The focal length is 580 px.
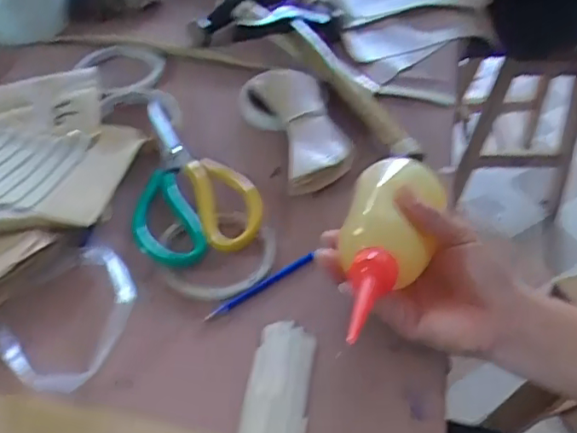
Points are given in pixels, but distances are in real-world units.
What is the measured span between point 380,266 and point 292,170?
187 millimetres

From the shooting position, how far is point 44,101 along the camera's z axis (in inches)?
22.36

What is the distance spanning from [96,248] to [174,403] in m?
0.143

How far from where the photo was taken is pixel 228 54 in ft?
2.031

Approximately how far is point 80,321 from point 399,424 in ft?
0.769

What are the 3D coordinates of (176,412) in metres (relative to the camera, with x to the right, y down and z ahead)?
(-0.073, 0.127, 0.374)

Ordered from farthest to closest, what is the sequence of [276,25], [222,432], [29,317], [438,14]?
1. [438,14]
2. [276,25]
3. [29,317]
4. [222,432]

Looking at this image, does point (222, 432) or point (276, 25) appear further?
point (276, 25)

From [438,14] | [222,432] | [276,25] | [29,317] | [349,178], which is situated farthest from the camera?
[438,14]

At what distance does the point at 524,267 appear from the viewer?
1294mm

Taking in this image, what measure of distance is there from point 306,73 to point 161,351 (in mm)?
317

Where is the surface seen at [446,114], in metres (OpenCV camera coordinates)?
(0.161, -0.104, 0.588)

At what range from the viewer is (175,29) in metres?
0.697

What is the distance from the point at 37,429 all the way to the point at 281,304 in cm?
18.0

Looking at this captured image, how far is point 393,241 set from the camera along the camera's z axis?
375 millimetres

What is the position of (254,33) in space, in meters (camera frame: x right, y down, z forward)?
(-0.035, -0.186, 0.585)

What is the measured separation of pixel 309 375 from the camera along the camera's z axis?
1.281 ft

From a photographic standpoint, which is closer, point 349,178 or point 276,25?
point 349,178

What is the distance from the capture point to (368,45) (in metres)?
0.645

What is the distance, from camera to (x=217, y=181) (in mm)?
499

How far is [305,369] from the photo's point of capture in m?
0.395

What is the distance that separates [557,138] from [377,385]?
128.1 centimetres

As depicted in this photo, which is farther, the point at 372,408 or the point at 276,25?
the point at 276,25
